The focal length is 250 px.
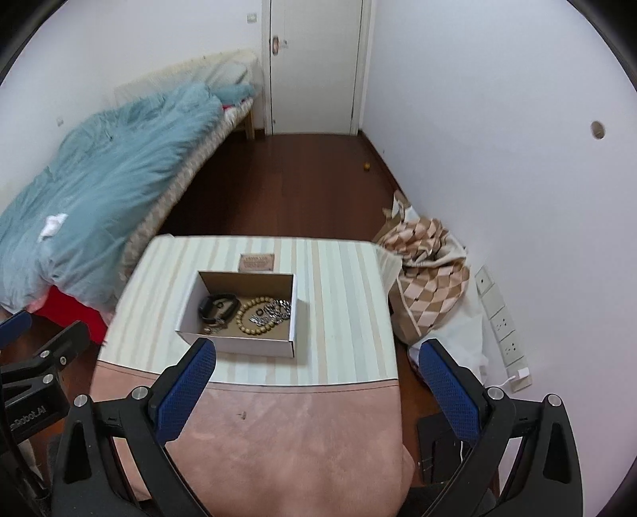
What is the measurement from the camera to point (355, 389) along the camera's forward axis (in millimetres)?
347

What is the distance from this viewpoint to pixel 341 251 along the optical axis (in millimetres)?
534

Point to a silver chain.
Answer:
(275, 309)

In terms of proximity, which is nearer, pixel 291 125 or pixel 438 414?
pixel 438 414

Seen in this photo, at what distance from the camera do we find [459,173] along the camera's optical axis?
804mm

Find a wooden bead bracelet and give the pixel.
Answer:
[255,316]

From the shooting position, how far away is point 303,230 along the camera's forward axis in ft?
4.064

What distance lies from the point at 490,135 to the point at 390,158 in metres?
1.033

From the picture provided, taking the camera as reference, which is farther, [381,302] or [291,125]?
[291,125]

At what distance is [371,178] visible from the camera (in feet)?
5.369

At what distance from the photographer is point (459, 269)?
723 mm

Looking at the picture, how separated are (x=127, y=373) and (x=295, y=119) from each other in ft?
7.912

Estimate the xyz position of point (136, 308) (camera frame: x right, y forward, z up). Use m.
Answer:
(-0.376, 0.410, -0.079)

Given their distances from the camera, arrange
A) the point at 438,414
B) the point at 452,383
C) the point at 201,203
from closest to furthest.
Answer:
the point at 452,383, the point at 438,414, the point at 201,203

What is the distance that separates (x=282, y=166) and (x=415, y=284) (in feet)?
4.445

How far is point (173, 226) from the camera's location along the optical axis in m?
1.233

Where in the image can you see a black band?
(217, 305)

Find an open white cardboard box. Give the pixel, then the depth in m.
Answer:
(255, 346), 0.341 m

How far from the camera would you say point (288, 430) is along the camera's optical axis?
0.991ft

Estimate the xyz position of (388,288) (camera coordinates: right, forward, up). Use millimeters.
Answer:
(181, 600, -44)

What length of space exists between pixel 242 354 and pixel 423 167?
119.0cm
